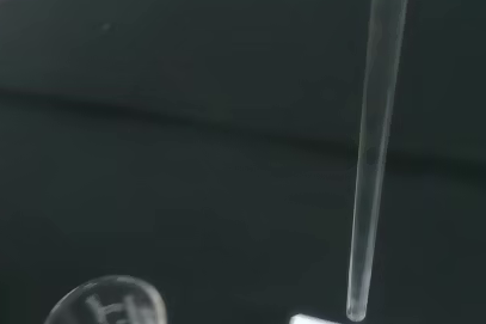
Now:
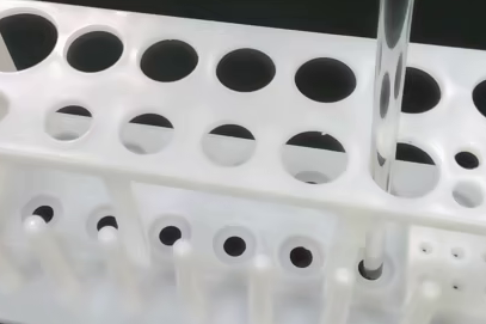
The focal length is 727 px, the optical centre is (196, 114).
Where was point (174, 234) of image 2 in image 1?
out of view
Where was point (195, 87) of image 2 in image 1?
out of view
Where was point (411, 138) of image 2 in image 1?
out of view
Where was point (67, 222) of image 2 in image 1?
out of view
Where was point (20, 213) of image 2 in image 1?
out of view
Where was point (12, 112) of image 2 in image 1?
out of view
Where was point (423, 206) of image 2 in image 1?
out of view
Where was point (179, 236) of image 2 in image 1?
out of view
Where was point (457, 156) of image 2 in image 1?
out of view
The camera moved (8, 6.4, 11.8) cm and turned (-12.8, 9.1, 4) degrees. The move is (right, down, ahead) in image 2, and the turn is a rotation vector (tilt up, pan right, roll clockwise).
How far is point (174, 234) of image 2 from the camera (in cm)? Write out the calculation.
Same point in image 1: out of view, so can't triangulate
Depth ≈ 32.8 cm
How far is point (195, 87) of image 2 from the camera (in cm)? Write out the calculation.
Same point in image 1: out of view, so can't triangulate
Depth ≈ 26.0 cm
